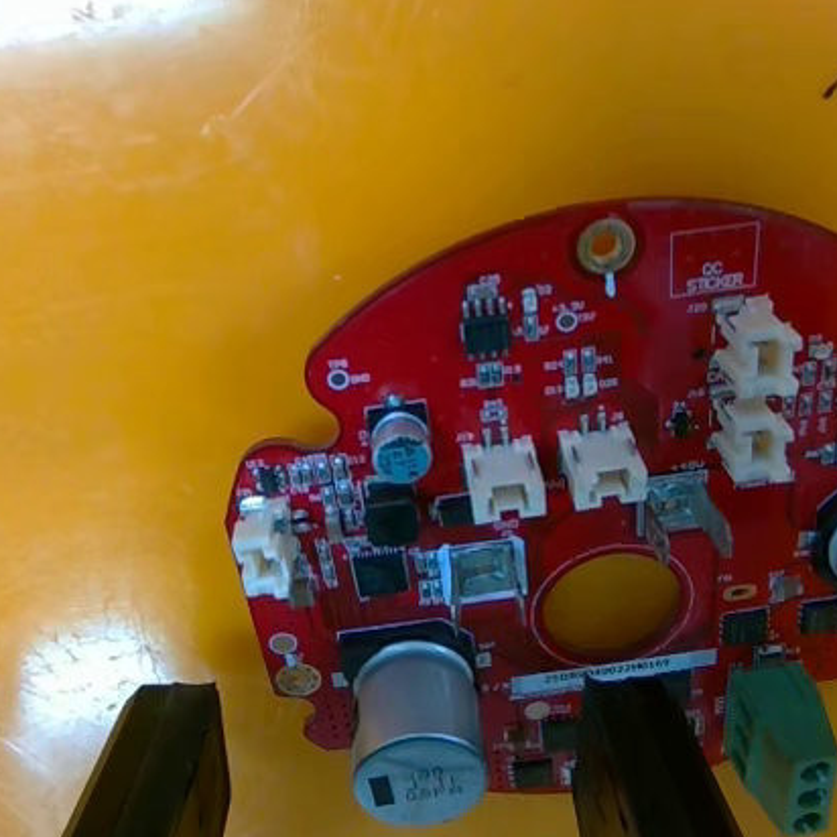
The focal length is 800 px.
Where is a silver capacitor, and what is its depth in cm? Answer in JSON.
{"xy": [421, 746], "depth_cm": 9.0}
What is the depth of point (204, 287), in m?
0.096
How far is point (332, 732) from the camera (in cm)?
10.9
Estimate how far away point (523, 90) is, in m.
0.091
